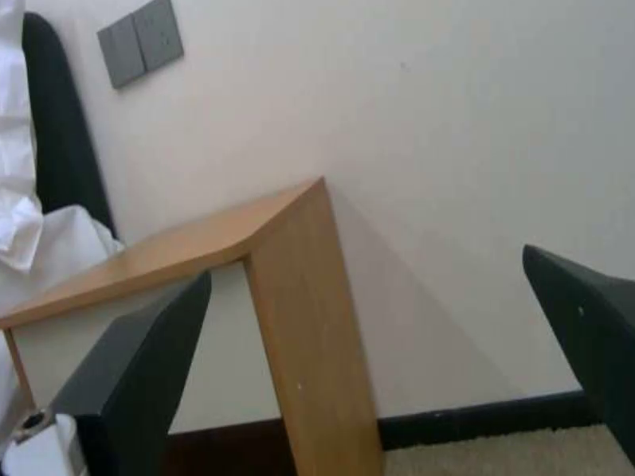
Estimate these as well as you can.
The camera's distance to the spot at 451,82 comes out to 24.8 inches.
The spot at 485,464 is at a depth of 27.1 inches.
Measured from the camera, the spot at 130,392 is 3.2 inches away.
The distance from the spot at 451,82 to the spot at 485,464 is 20.2 inches.
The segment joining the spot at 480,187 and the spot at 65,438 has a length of 26.4 inches.
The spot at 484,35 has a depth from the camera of 23.7 inches.
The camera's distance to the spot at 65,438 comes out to 2.7 inches.
